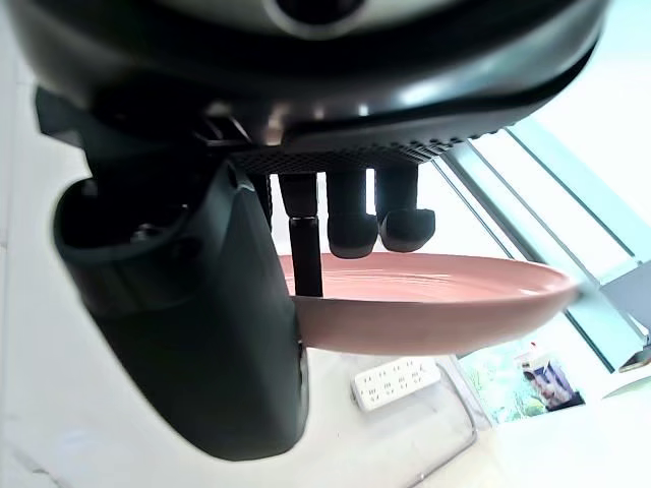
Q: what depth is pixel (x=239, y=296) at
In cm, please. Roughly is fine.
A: 5 cm.
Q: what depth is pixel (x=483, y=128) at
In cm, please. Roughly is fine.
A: 6 cm.
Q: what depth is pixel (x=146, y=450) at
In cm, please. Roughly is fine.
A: 47 cm.
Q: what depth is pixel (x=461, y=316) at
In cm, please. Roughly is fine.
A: 9 cm.
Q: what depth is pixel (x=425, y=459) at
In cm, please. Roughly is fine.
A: 60 cm.
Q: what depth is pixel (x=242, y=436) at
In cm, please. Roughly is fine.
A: 6 cm.
